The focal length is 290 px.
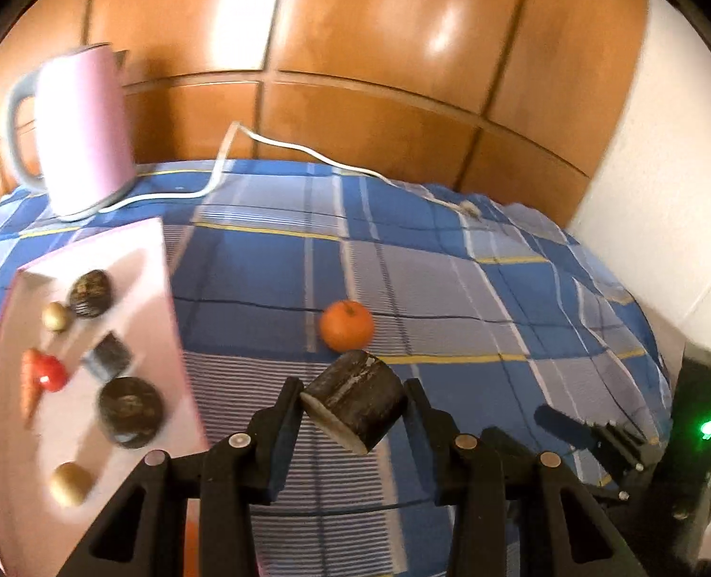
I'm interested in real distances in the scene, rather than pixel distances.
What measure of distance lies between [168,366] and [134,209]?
25.3cm

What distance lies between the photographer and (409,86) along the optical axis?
0.399 metres

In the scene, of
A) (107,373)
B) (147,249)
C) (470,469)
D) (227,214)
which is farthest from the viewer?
(227,214)

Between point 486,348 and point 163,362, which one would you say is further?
point 486,348

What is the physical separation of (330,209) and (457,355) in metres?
0.237

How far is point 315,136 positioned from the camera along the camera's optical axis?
447mm

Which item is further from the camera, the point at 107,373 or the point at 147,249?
the point at 147,249

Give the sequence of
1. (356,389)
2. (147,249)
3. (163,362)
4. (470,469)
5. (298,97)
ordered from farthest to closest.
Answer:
(298,97)
(147,249)
(163,362)
(356,389)
(470,469)

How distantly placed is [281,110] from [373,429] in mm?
485

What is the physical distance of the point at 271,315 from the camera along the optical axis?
22.3 cm

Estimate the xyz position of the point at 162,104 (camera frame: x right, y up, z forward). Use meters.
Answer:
(-0.327, 0.325, 0.344)

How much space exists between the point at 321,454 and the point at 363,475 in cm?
2.9

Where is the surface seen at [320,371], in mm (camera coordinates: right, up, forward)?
(-24, -58, 197)

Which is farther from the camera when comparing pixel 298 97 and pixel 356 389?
pixel 298 97

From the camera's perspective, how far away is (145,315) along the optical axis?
0.184 meters

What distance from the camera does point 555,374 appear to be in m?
0.242

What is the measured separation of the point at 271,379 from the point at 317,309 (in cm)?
7.5

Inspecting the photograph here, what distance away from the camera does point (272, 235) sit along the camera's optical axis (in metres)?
0.299

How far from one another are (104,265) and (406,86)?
0.495 m

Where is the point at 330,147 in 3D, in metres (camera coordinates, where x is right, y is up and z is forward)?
(-0.043, 0.246, 0.464)

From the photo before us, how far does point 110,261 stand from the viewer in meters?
0.213

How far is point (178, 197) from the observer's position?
12.43 inches

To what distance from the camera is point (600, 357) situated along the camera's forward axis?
27.8 cm
